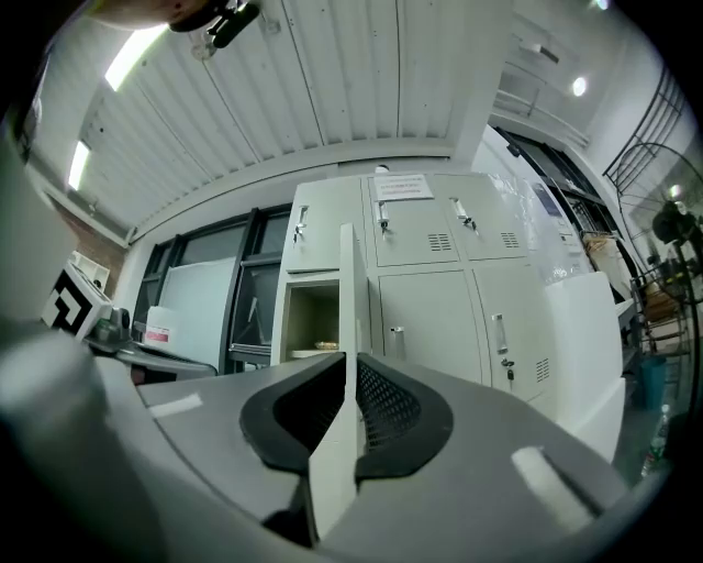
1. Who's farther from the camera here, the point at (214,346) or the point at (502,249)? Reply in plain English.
When the point at (214,346) and the point at (502,249) are compared by camera distance, the farther is the point at (214,346).
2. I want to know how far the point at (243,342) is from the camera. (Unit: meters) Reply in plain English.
The camera is separated from the point at (243,342) by 1.309 metres.
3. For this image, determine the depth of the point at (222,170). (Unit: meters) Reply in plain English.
Measured from the camera, the point at (222,170) is 1.457 metres away.
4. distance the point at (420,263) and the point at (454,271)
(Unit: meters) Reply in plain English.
Measured in 3D, the distance from the point at (420,263) to the point at (454,271) is 0.106 metres.
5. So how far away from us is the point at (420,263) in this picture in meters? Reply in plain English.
The point at (420,263) appears at a camera distance of 0.470 metres.
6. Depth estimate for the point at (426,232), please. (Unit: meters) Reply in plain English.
The z-distance from the camera to the point at (426,232) is 0.504 metres.
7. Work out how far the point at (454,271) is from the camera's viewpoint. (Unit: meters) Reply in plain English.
Along the camera's viewing axis, the point at (454,271) is 0.446 metres out.
